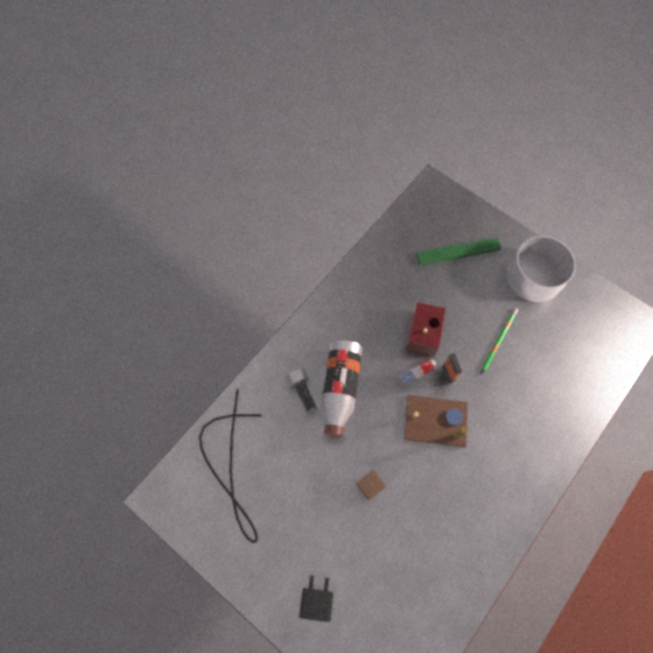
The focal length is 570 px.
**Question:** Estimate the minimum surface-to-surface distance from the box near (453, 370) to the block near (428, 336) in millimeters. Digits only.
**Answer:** 22

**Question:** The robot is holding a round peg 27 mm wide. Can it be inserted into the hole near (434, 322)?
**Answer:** no

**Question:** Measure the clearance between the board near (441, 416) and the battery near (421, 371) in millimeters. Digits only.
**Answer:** 15

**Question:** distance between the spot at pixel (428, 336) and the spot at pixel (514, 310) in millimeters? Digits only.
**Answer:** 171

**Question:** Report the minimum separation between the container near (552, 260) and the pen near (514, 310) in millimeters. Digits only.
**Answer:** 27

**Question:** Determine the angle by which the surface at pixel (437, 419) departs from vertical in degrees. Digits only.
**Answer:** 90

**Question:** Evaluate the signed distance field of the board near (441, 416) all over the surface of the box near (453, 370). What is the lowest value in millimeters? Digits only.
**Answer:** 27

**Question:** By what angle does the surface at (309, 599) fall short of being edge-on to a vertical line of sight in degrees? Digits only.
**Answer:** 88

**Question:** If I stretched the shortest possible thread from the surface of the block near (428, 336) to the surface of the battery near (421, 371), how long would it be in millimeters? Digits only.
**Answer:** 10

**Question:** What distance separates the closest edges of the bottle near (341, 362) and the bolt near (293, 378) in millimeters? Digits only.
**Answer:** 6

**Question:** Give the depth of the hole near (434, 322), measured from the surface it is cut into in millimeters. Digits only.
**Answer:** 30

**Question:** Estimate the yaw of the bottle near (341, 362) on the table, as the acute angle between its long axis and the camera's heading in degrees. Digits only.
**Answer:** 7

